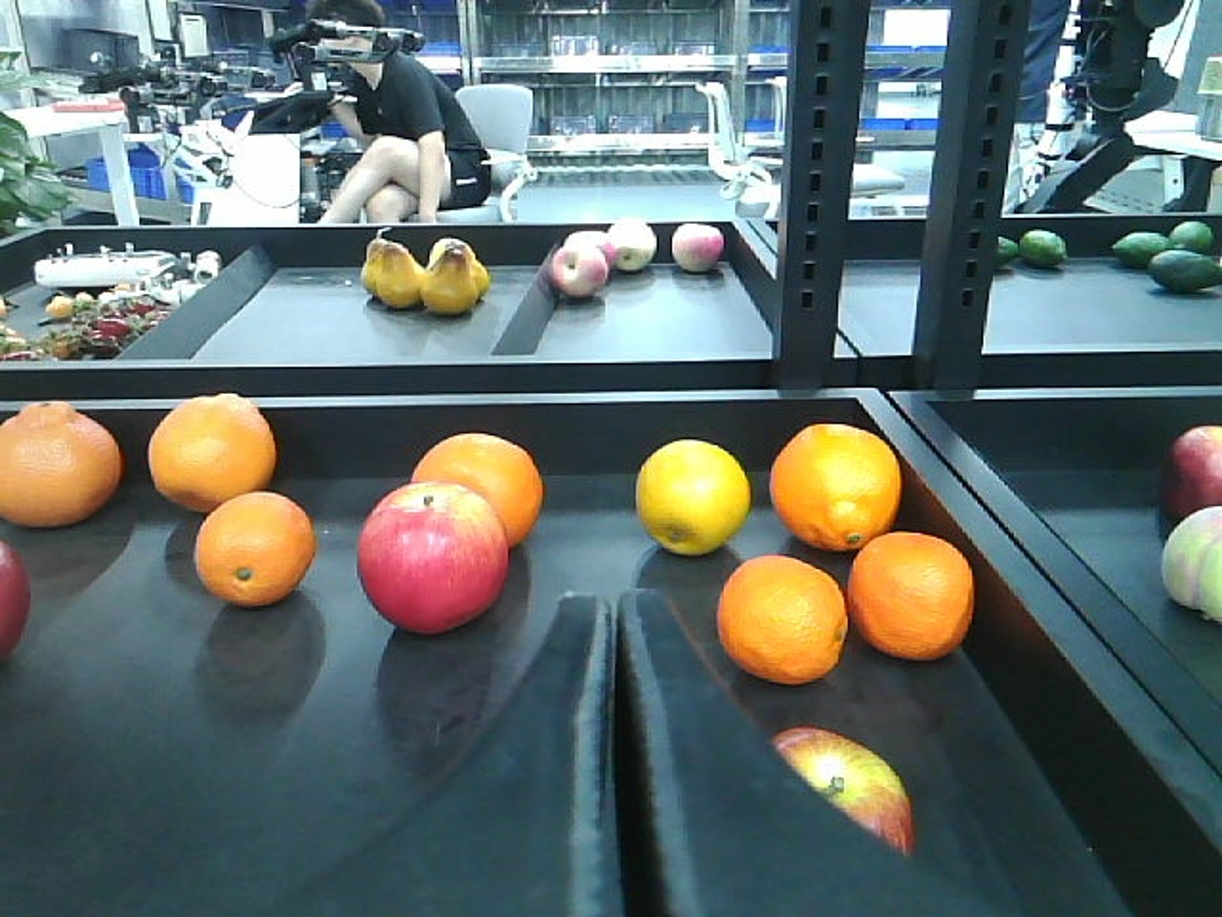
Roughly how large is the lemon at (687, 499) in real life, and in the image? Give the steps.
Real size ≈ 8.3 cm
Edge pixels: (652, 535), (733, 454)
Size in the image = √((733 − 652)² + (535 − 454)²) = 115 px
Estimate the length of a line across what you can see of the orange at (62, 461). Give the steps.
Real size ≈ 9.6 cm
Edge pixels: (62, 402), (62, 524)
Size in the image = 524 − 402 = 122 px
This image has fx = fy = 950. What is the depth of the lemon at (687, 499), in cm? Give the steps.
Depth = focal length × real size ÷ size in the image = 950 × 8.3 ÷ 115 = 68.6 cm
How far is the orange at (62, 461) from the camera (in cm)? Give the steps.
Depth = focal length × real size ÷ size in the image = 950 × 9.6 ÷ 122 = 74.8 cm
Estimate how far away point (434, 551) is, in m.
0.582
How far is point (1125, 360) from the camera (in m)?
0.898
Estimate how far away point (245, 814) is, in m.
0.477
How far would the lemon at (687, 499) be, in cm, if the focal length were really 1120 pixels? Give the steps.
Depth = focal length × real size ÷ size in the image = 1120 × 8.3 ÷ 115 = 80.8 cm
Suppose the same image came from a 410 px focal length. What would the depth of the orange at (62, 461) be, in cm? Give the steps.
Depth = focal length × real size ÷ size in the image = 410 × 9.6 ÷ 122 = 32.3 cm
